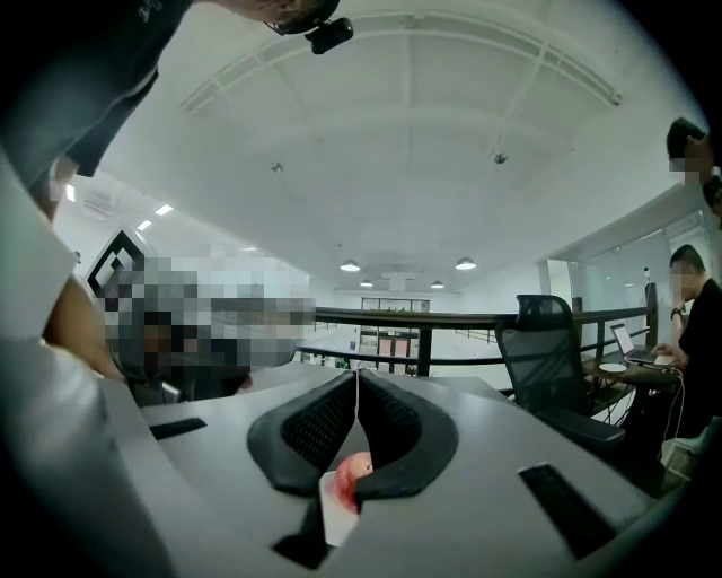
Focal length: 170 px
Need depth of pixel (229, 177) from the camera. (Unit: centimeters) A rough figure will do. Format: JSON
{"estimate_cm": 225}
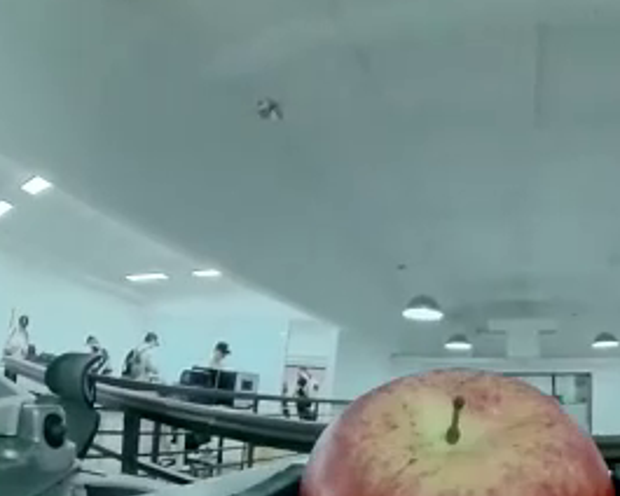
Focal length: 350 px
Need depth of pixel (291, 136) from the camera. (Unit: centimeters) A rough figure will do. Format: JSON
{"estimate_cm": 387}
